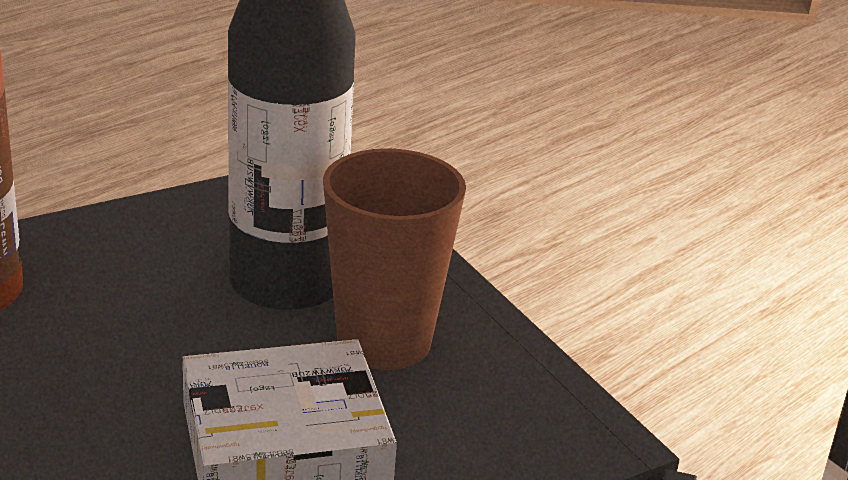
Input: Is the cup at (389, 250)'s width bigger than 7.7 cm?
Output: No
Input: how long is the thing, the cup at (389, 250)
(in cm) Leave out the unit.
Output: 10.4
